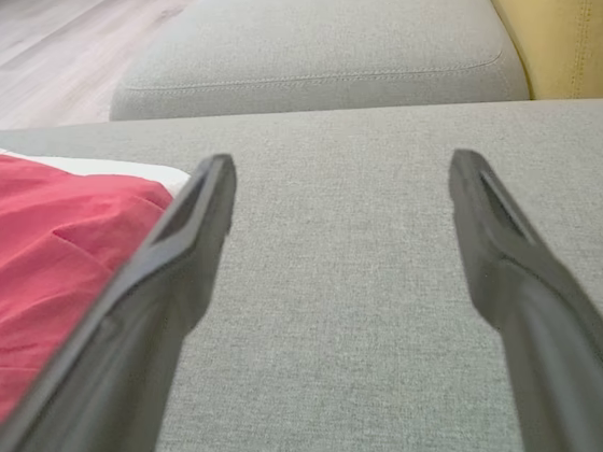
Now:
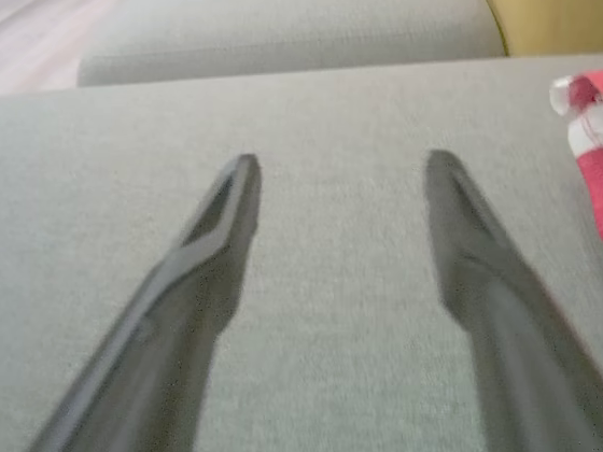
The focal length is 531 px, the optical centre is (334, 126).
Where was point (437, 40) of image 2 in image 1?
[462, 78]
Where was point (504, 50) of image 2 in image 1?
[529, 89]
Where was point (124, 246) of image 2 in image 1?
hidden
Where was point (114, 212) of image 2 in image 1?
hidden
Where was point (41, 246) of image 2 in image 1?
hidden
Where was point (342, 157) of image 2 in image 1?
[374, 202]
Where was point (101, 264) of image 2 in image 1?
hidden
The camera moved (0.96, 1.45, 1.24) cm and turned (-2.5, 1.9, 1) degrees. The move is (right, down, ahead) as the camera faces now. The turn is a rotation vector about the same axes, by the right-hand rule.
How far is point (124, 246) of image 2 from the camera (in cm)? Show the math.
Same point in image 1: hidden, so can't triangulate
Depth ≈ 29.6 cm
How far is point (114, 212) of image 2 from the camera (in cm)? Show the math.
Same point in image 1: hidden, so can't triangulate
Depth ≈ 32.2 cm
